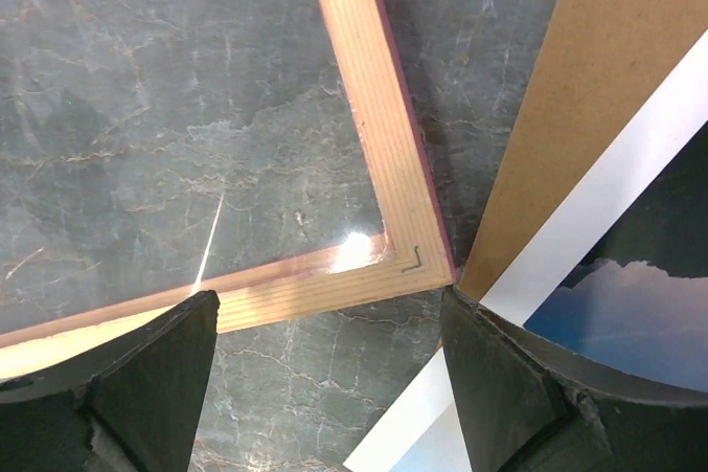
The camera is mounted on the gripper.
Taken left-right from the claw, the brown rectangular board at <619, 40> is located 8.4cm right.
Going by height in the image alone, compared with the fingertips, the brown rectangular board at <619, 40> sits higher.
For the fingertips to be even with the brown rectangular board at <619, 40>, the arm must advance 4.7cm.
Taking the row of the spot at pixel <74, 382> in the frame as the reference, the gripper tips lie above it.
